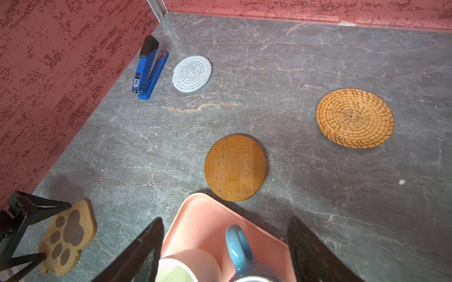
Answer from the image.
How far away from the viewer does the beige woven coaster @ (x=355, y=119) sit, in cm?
25.9 cm.

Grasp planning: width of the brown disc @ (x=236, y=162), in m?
I'd put it at 0.107 m.

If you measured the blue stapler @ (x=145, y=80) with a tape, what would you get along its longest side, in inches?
Roughly 5.6 in at its longest.

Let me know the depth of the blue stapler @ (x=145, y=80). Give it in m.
It's about 0.397 m away.

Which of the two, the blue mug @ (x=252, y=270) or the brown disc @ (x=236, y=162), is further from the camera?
The brown disc is the farther one.

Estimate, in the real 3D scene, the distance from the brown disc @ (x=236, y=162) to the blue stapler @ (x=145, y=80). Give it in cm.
That's roughly 30.4 cm.

